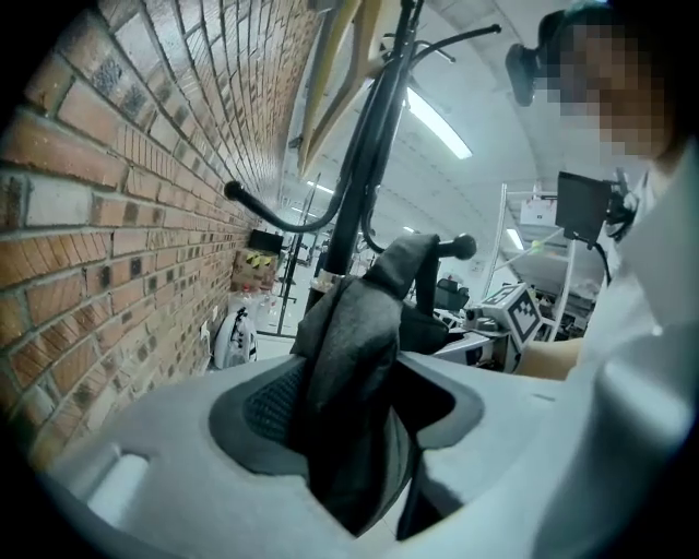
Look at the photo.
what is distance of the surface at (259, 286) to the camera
148.3 centimeters
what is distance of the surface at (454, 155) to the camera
179.3 centimeters
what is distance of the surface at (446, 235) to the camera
461.4 centimeters
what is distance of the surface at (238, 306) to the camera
135.6 centimeters
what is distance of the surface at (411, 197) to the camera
362.6 centimeters
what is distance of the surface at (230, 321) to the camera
98.6 centimeters
